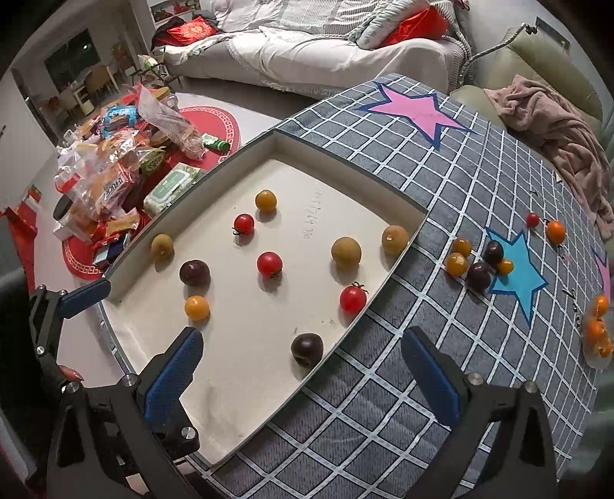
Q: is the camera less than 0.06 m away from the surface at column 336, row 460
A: No.
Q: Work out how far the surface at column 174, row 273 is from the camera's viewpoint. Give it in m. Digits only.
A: 0.216
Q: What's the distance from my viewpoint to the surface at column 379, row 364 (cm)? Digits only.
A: 17.5
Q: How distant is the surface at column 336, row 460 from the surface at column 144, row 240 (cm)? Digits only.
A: 27.6
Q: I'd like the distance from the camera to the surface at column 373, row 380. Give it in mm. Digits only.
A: 169
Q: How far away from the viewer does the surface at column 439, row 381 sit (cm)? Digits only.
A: 6.3
